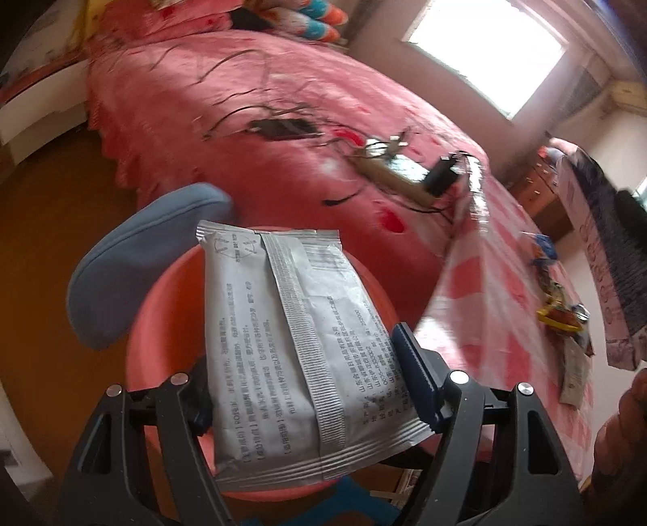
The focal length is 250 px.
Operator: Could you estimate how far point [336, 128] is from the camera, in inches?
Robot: 18.6 in
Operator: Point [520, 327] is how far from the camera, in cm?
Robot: 18.4 cm
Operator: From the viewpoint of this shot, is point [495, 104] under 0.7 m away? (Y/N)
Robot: N
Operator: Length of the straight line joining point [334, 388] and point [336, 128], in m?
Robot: 0.515 m
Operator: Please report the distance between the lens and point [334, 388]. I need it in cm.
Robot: 8.3 cm
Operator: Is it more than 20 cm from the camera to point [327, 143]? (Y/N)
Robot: Y
